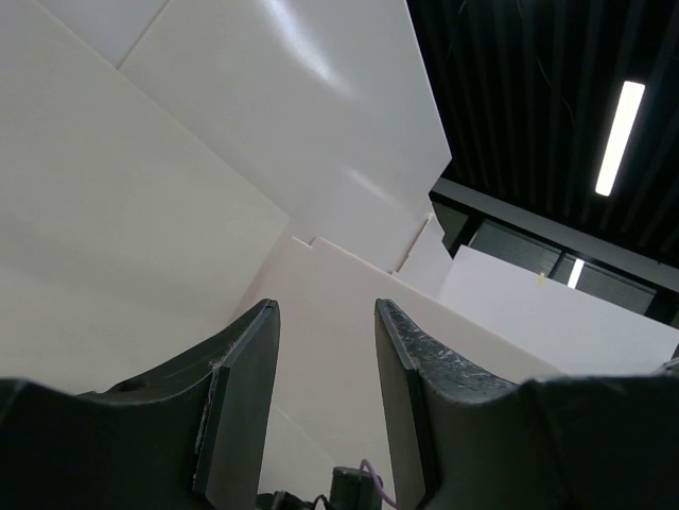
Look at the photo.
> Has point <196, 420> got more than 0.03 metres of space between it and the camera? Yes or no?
Yes.
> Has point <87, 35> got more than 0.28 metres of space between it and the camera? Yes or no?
Yes.
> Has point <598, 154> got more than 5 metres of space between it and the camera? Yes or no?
No.
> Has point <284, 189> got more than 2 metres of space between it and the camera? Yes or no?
No.
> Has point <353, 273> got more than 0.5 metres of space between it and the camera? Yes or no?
Yes.
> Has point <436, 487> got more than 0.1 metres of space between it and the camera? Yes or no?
No.
